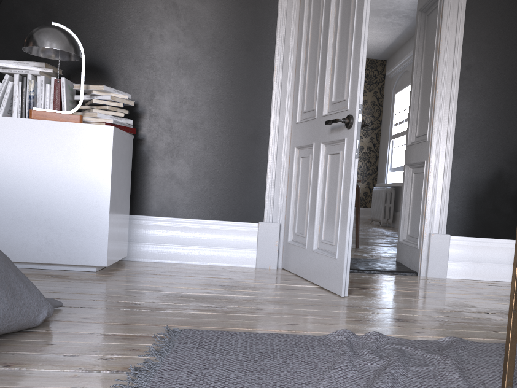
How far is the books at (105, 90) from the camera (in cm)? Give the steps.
Endpoints: (73, 88), (130, 94)
Physical size ~ 37.6 cm
Size in pixels = sqrt((130 - 73)**2 + (94 - 88)**2) = 57 px
Focal length ~ 540 px
Depth = focal length * physical size / size in pixels = 540 * 37.6 / 57 = 356.2 cm
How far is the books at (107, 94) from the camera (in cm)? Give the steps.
Endpoints: (84, 92), (130, 96)
Physical size ~ 30.8 cm
Size in pixels = sqrt((130 - 84)**2 + (96 - 92)**2) = 46 px
Depth = focal length * physical size / size in pixels = 540 * 30.8 / 46 = 361.6 cm
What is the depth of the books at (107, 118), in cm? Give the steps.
Endpoints: (74, 114), (132, 120)
Physical size ~ 38.6 cm
Size in pixels = sqrt((132 - 74)**2 + (120 - 114)**2) = 58 px
Depth = focal length * physical size / size in pixels = 540 * 38.6 / 58 = 359.4 cm
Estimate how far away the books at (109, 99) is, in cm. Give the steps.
Endpoints: (74, 97), (134, 102)
Physical size ~ 39.7 cm
Size in pixels = sqrt((134 - 74)**2 + (102 - 97)**2) = 60 px
Depth = focal length * physical size / size in pixels = 540 * 39.7 / 60 = 357.3 cm
